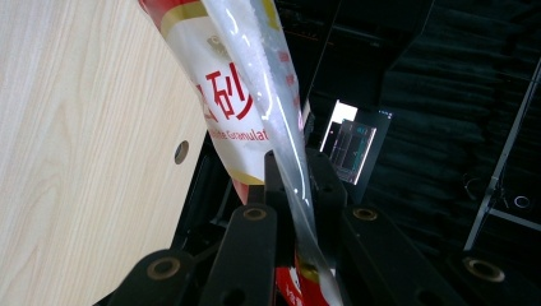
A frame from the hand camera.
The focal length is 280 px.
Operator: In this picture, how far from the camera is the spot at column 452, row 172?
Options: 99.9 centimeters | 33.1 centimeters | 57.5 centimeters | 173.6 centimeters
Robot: 173.6 centimeters
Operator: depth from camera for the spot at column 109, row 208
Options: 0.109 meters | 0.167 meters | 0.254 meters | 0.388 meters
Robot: 0.388 meters
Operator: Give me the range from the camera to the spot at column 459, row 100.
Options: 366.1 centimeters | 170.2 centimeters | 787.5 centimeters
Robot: 170.2 centimeters
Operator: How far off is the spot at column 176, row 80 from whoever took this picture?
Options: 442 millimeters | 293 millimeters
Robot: 442 millimeters
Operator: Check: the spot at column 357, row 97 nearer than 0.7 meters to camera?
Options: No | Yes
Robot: No
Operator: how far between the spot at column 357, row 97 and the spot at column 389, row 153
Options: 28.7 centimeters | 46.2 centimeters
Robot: 46.2 centimeters
